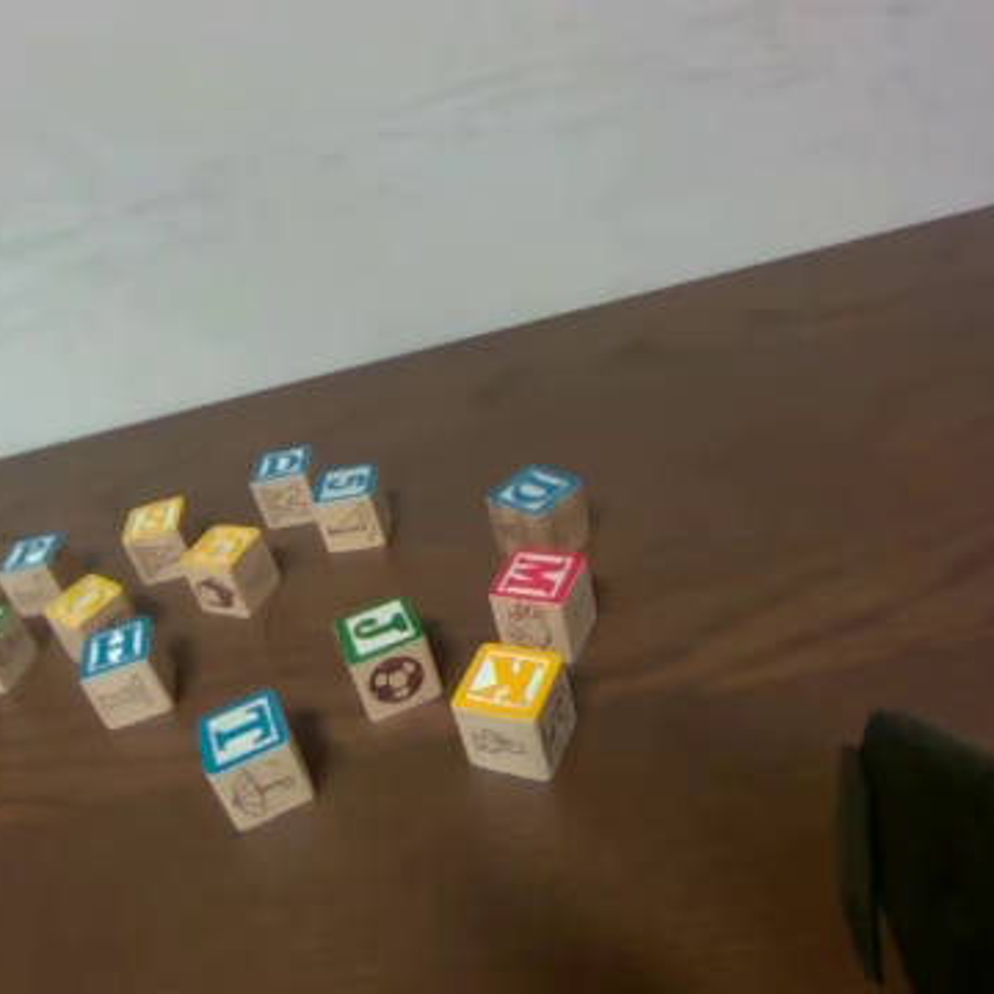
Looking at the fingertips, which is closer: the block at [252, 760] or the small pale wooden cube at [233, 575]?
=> the block
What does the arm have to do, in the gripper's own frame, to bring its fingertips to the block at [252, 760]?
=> 4.0 cm to the left; 13.6 cm down; 16.4 cm forward
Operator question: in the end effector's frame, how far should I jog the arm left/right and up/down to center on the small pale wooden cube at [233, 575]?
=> 6.4 cm to the left; 13.1 cm down
